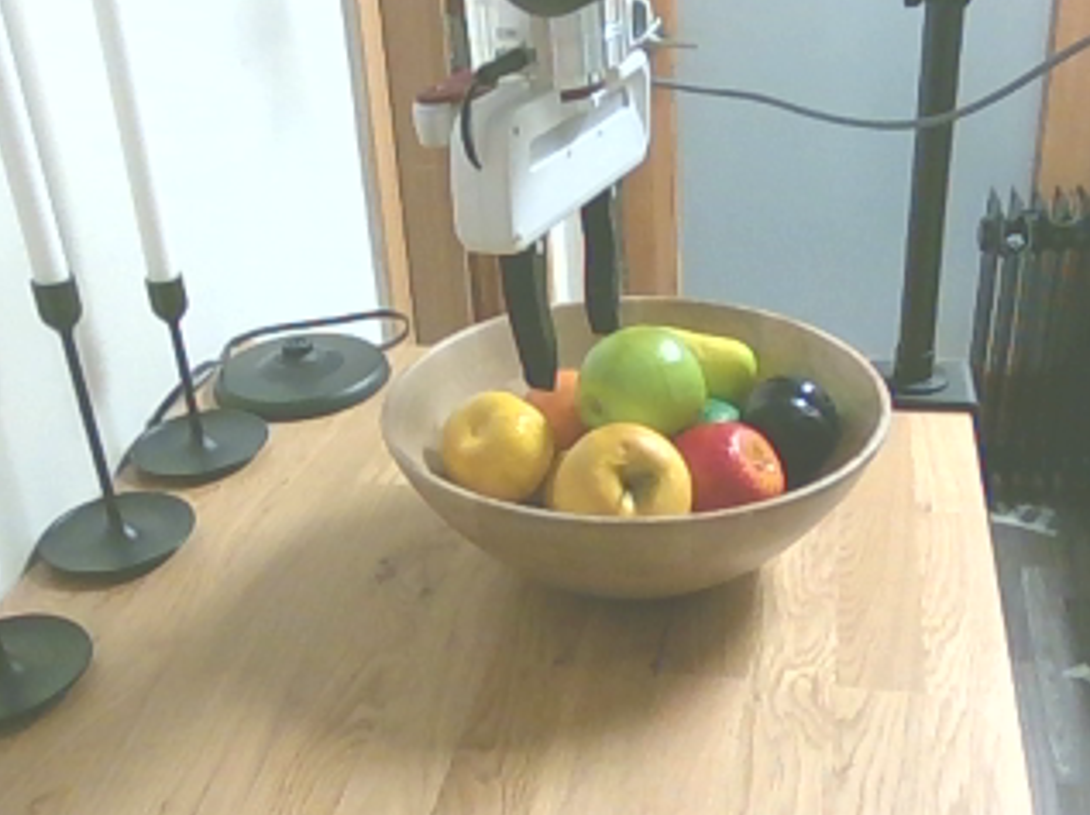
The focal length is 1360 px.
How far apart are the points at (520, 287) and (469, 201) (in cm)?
7.5
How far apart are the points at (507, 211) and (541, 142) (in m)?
0.054
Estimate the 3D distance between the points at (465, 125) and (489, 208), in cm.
4.4
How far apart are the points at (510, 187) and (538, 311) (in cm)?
9.2
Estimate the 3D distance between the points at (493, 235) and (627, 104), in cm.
16.7
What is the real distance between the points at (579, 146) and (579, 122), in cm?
1.4
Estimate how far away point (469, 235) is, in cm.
72.2
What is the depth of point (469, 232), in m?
0.721
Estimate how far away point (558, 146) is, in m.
0.752
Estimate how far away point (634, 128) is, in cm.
83.8
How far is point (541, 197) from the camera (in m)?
0.738
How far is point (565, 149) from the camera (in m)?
0.757
